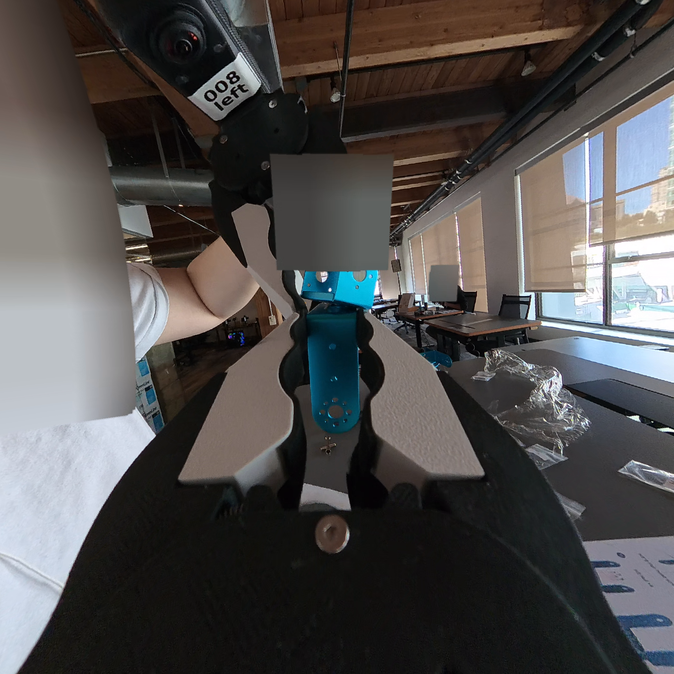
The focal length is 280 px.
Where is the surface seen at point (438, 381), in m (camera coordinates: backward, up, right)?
(-0.089, -0.014, 0.032)

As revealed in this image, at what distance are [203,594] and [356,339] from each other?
0.102 meters

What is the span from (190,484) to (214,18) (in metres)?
0.191

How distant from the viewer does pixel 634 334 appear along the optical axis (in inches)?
131.88

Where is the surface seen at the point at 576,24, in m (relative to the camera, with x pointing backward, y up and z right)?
(-2.276, 2.516, 1.931)

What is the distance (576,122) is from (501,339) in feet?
9.612

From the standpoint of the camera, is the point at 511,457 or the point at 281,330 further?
the point at 281,330

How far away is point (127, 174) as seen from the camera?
267.1 centimetres

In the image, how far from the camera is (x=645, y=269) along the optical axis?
10.490 feet

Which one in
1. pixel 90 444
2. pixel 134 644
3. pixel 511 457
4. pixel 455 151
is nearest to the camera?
pixel 134 644

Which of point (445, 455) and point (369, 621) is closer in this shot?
point (369, 621)

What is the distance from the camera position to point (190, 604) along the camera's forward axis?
0.139ft

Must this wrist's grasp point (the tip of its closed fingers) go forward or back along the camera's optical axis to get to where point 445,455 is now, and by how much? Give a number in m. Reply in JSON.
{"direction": "back", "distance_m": 0.086}

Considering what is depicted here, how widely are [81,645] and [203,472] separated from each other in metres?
0.028

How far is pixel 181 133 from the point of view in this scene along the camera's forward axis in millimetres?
3034

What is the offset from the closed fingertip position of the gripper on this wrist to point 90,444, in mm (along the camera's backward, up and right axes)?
(-73, -100, -196)

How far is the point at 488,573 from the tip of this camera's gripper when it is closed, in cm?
12.2

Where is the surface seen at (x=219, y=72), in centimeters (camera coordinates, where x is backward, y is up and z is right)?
(-15.4, 14.4, -6.4)

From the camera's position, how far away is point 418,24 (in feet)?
7.274

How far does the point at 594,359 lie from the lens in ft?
5.933

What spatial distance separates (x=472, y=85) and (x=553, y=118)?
1304mm

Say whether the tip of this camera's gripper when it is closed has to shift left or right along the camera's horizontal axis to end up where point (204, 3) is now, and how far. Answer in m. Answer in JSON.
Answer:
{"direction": "left", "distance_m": 0.055}

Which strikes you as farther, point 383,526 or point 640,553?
point 640,553

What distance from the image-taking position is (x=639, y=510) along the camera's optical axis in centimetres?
28.7

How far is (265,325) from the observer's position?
3.883 m

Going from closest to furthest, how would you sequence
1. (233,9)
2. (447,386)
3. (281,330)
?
(447,386) < (281,330) < (233,9)

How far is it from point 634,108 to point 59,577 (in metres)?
5.010
